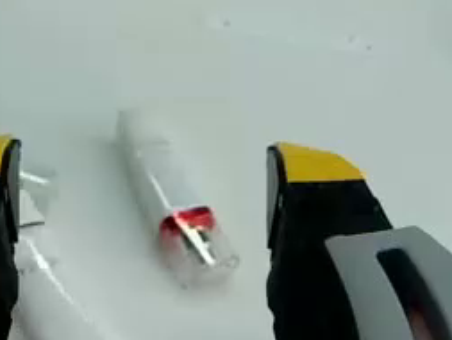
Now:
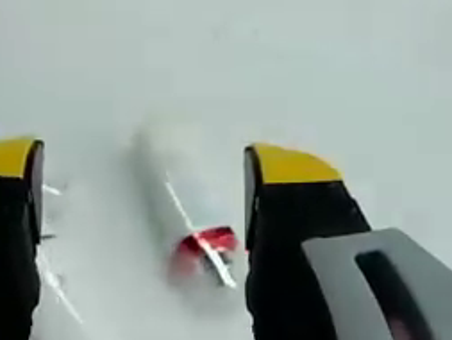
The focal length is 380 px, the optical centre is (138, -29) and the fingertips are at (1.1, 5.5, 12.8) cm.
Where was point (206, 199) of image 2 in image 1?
[187, 181]
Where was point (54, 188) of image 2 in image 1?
[40, 177]
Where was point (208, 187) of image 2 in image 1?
[189, 170]
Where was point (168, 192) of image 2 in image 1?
[148, 175]
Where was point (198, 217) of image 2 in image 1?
[178, 198]
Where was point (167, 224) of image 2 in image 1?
[149, 206]
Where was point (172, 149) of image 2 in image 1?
[153, 136]
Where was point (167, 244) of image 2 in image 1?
[151, 225]
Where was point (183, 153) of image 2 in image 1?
[163, 139]
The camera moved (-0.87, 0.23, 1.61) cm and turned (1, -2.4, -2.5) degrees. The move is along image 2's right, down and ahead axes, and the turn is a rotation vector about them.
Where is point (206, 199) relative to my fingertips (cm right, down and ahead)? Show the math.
In image 1: (187, 181)
Lens distortion: too large to triangulate
Depth by eye ~ 21.8 cm
Right of the camera ~ 4.5 cm
Down from the camera ~ 15.2 cm
Offset = (right, down, depth) - fingertips = (4.5, 15.2, 21.8) - (1.1, 5.5, 12.8) = (3.4, 9.7, 9.0) cm
Between the fingers? no
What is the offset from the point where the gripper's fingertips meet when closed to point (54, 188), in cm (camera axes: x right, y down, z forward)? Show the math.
In image 1: (40, 177)
Lens distortion: too large to triangulate
Depth by eye ~ 25.1 cm
Right of the camera ~ -6.5 cm
Down from the camera ~ 16.6 cm
Offset = (right, down, depth) - fingertips = (-6.5, 16.6, 25.1) - (1.1, 5.5, 12.8) = (-7.6, 11.1, 12.3) cm
Between the fingers? no
